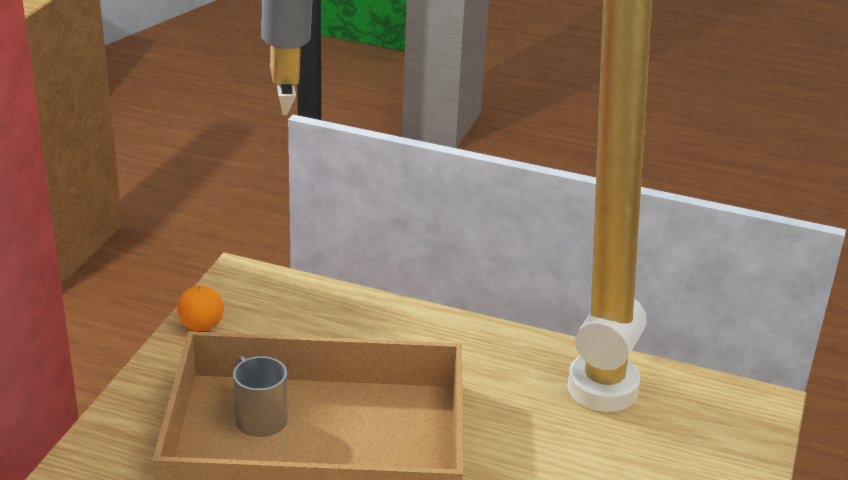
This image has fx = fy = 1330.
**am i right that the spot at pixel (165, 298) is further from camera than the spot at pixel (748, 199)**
No

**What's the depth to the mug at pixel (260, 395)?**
Around 1.7 m.

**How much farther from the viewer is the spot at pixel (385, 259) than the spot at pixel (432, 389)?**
The spot at pixel (385, 259) is 0.5 m farther back.

